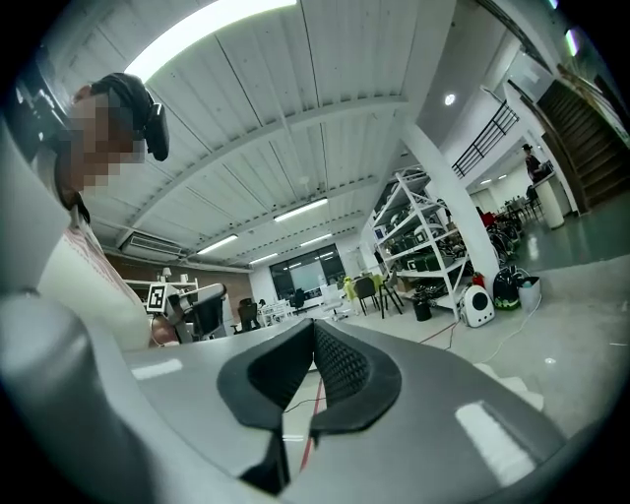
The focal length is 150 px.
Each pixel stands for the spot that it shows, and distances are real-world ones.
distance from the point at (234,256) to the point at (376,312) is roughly 4.51 m
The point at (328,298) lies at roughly 3.59 m from the camera.
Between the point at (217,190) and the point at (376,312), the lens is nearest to the point at (217,190).
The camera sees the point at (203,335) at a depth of 0.26 m.
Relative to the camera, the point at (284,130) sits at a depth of 1.41 m.
